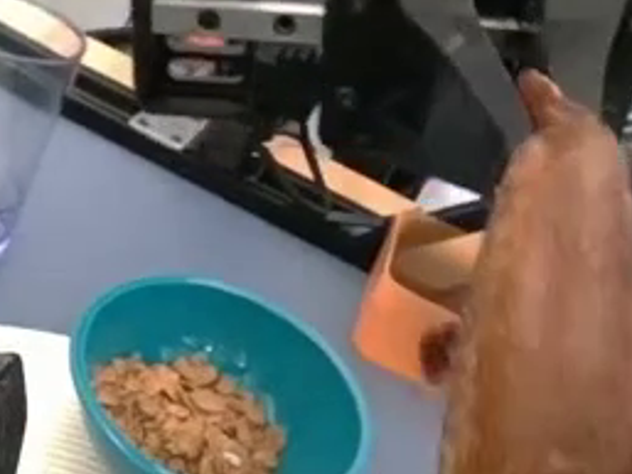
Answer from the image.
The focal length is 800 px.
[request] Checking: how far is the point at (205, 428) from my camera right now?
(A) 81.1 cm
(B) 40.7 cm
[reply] B
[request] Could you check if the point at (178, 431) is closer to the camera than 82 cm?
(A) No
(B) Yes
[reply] B
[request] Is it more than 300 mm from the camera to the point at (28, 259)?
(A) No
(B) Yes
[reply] B
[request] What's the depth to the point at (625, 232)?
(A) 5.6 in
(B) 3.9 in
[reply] B
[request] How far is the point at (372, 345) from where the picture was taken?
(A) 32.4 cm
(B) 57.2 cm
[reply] B
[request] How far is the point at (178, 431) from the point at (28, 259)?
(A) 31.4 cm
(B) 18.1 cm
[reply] B
